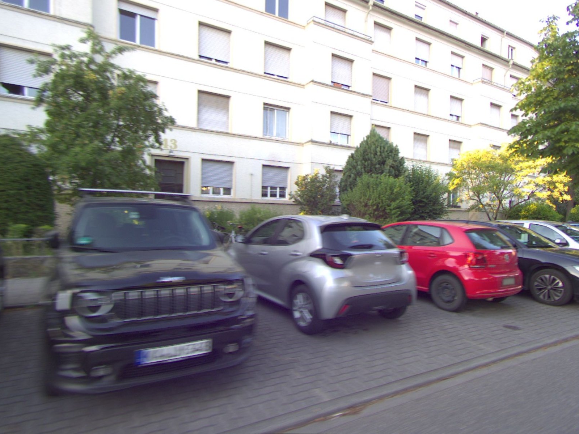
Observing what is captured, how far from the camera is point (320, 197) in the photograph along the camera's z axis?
18998 millimetres

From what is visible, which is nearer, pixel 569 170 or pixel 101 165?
pixel 101 165

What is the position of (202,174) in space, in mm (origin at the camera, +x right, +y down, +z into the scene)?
(-4047, -1895, 16670)

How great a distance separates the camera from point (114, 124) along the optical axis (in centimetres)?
1064

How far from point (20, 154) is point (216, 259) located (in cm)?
810

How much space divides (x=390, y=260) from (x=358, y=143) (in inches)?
499

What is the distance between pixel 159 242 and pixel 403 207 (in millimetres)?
12205

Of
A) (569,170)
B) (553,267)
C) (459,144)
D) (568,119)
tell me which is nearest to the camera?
(553,267)

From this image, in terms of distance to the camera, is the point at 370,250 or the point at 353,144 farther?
the point at 353,144

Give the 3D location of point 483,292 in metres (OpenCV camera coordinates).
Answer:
(3.08, 1.16, 5.63)

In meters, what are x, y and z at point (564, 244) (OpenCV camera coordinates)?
(5.67, 0.55, 7.32)

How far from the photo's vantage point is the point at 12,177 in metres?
8.26

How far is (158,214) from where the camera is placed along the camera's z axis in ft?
14.3

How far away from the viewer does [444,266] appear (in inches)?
234

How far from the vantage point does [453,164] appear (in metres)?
22.2

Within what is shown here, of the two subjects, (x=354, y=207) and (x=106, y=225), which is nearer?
(x=106, y=225)

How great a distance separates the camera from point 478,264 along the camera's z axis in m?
5.72

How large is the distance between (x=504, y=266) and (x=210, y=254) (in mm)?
5005

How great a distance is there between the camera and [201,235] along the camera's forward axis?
4247mm

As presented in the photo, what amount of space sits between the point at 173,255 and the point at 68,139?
8.33 meters

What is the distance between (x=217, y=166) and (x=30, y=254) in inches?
399

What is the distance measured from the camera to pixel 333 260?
4.47m

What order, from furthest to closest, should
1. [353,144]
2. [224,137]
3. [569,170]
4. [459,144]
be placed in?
[459,144] → [353,144] → [224,137] → [569,170]
